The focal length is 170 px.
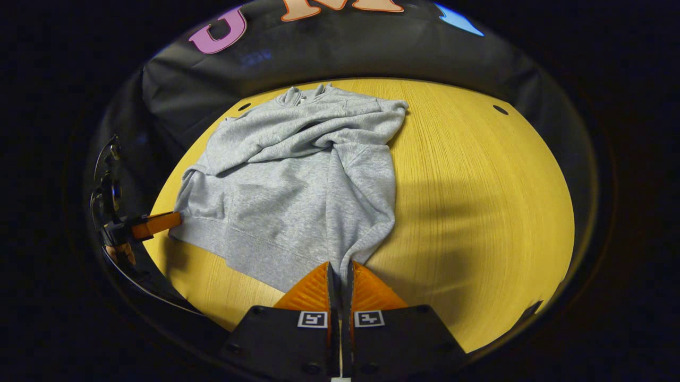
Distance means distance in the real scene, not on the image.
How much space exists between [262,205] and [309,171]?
8.1 centimetres

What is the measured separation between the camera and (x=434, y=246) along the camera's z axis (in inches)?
6.00

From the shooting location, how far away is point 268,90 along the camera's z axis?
0.500m

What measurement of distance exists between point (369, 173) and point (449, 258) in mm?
139

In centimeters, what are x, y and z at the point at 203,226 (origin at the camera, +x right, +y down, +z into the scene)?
(-19.9, 5.3, 18.6)

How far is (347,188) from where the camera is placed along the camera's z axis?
180 millimetres

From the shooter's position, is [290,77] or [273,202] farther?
[290,77]

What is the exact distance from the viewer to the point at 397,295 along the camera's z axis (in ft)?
0.272

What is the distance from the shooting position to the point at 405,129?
253mm

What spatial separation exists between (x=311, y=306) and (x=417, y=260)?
0.120 metres

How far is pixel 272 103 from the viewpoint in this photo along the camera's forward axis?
14.62 inches

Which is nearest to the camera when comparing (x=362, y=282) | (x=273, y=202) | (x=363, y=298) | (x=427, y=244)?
(x=363, y=298)

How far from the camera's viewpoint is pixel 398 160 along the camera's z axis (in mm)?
220

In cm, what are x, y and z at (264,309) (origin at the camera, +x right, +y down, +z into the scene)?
(-3.8, 6.5, 6.1)

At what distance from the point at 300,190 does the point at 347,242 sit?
0.094 meters

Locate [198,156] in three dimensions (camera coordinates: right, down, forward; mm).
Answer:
(-387, -119, 334)

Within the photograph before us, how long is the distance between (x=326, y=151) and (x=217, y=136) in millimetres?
242

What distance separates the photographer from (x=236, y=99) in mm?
508

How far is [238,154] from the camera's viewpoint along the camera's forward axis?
0.254 metres

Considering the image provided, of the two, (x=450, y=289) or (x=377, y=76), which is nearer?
(x=450, y=289)

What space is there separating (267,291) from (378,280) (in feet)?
0.414

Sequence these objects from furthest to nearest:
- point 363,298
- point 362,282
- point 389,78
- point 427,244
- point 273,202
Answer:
point 389,78 → point 273,202 → point 427,244 → point 362,282 → point 363,298

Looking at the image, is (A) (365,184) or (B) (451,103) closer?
(A) (365,184)
